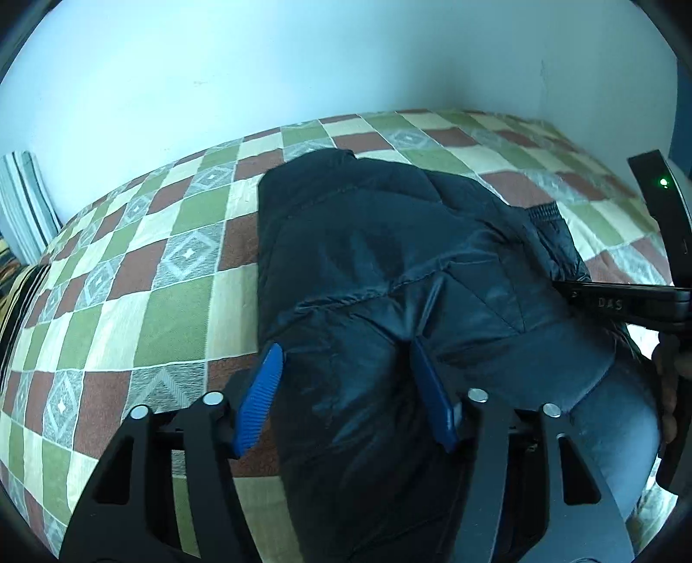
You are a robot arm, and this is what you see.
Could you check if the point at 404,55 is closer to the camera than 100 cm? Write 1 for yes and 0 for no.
1
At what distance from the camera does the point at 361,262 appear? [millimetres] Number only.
133
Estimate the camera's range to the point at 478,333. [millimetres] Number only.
118
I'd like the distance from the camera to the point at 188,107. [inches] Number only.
20.2
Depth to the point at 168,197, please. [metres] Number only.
0.427
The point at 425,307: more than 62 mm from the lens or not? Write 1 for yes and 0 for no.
1
